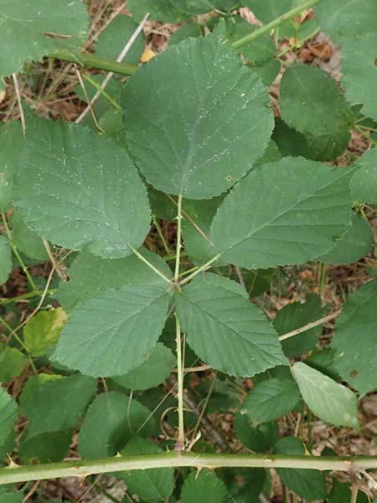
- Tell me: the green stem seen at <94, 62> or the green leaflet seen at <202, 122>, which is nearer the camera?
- the green leaflet
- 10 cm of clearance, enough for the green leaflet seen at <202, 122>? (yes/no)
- yes
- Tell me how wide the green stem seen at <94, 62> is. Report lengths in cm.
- roughly 0.7 cm
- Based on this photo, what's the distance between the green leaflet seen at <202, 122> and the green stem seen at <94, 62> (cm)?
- roughly 13.4 cm
